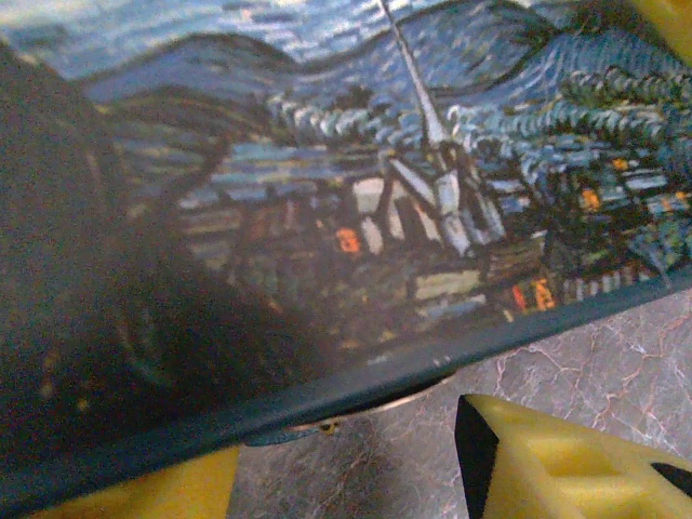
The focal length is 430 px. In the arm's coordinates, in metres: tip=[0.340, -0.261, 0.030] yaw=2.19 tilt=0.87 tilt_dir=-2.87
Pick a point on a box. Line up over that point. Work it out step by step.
Box: pixel (411, 216)
Where the gripper would land: (324, 417)
Error right in the image ≈ -0.014 m (measured parallel to the ground, though from here the point appears right of the landing spot)
Error up in the image ≈ 0.020 m
Image right, in the arm's axes = (cos(yaw), sin(yaw)) = (cos(2.19), sin(2.19)) = (-0.580, 0.814)
Image up, in the arm's axes = (-sin(yaw), cos(yaw)) = (-0.814, -0.580)
Move = error right × image right + error up × image up = -0.014 × (-0.580, 0.814) + 0.020 × (-0.814, -0.580) = (-0.008, -0.023) m
New position = tip + move = (0.340, -0.261) + (-0.008, -0.023) = (0.332, -0.284) m
Length of the move = √((-0.008)² + (-0.023)²) = 0.024 m
Lined up already (within 0.02 m)? 0.024 ≥ 0.02, so no
